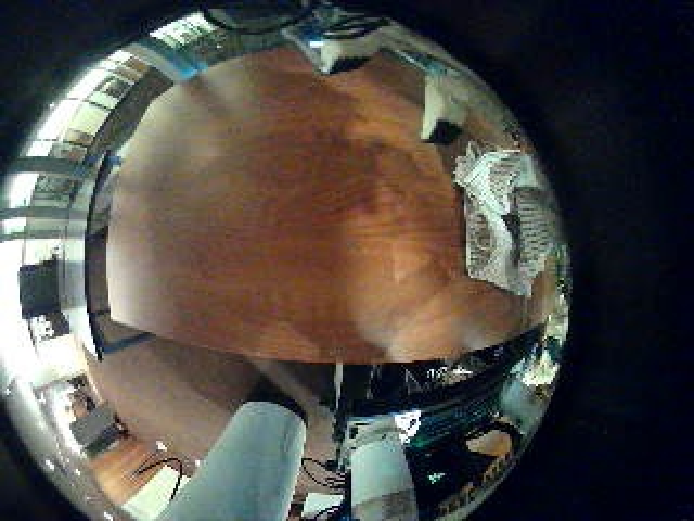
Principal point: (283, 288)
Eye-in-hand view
nearest to cam (point (322, 370)|point (202, 215)) ... point (202, 215)
larger camera distance point (419, 237) or point (178, 348) ... point (178, 348)
depth margin point (178, 387) over point (200, 166) (centimeters) ... 106.6
